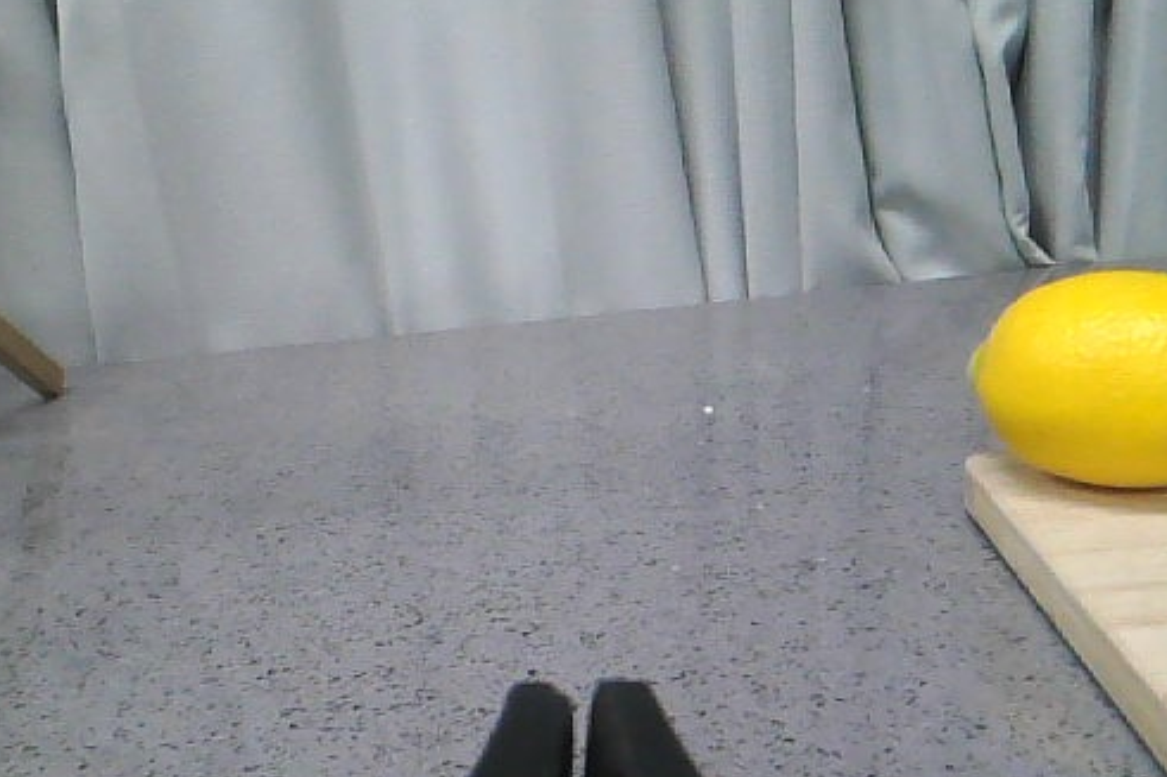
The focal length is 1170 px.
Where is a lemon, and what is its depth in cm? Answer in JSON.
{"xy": [1142, 376], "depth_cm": 32.2}
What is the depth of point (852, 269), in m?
0.705
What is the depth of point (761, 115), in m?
0.675
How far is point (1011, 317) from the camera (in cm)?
35.7
